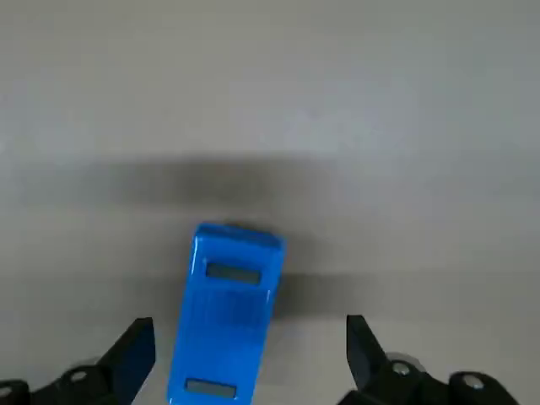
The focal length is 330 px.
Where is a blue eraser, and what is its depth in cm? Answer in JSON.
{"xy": [234, 261], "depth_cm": 17.8}
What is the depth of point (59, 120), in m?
0.199
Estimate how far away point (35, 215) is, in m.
0.208
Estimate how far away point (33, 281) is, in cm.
21.5
